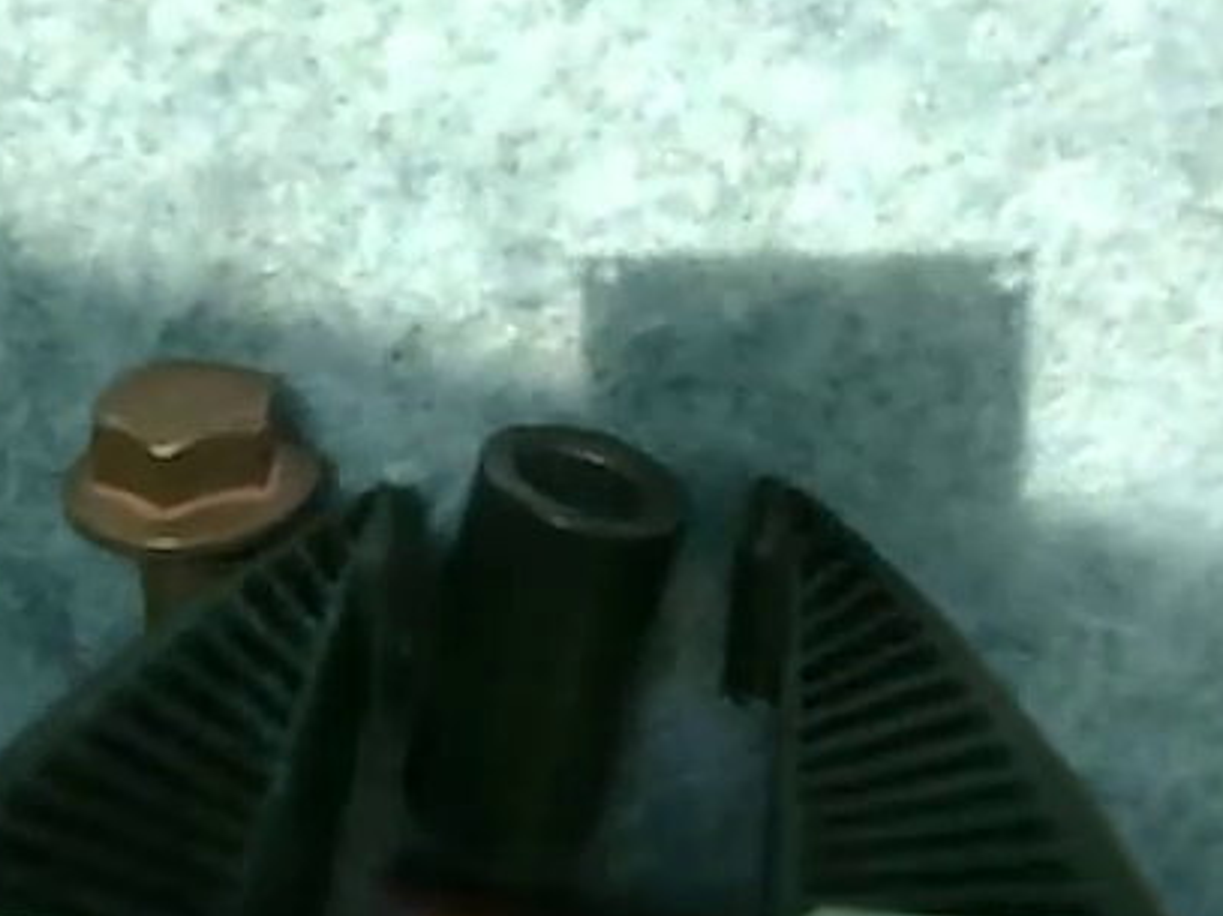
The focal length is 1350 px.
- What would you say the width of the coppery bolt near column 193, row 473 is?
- 1.8 centimetres
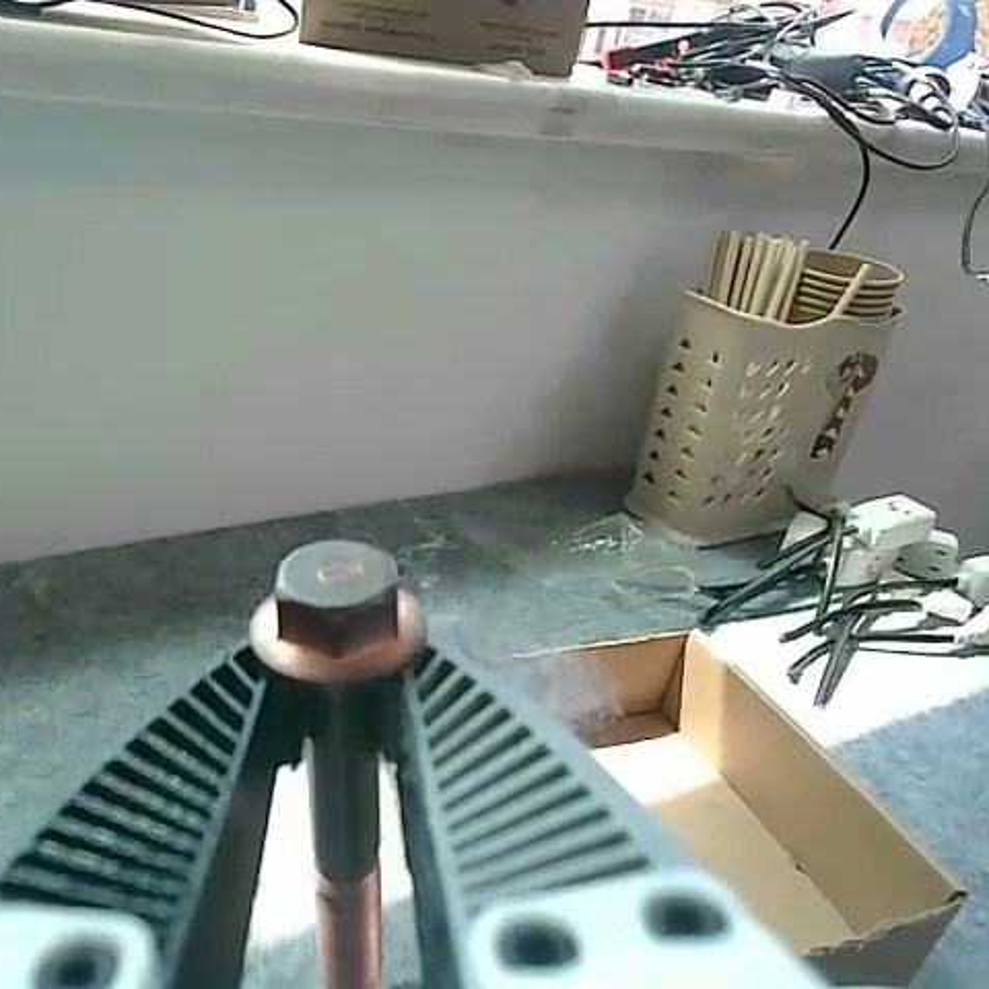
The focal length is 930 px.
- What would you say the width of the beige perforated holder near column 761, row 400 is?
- 14.6 centimetres
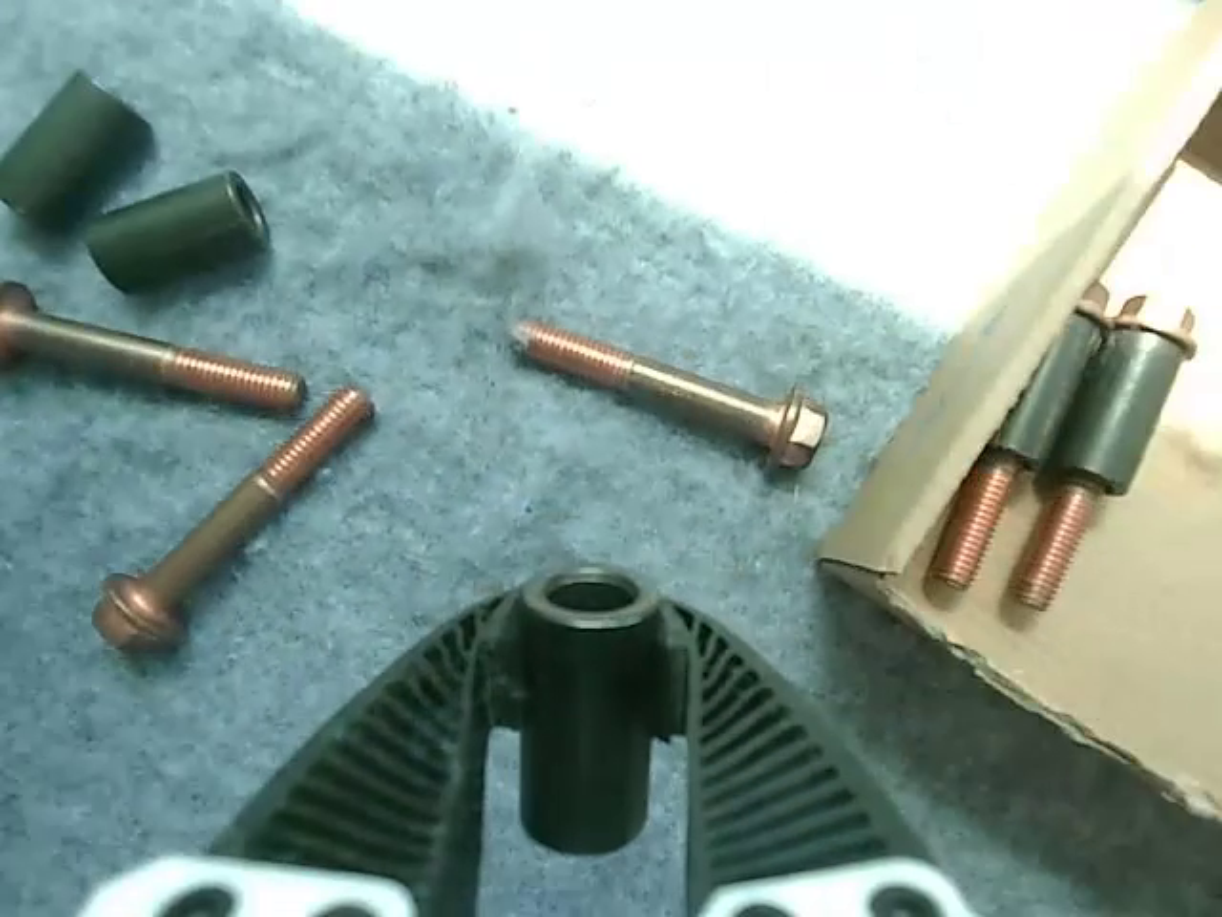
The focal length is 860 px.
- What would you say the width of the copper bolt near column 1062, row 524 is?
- 1.0 centimetres
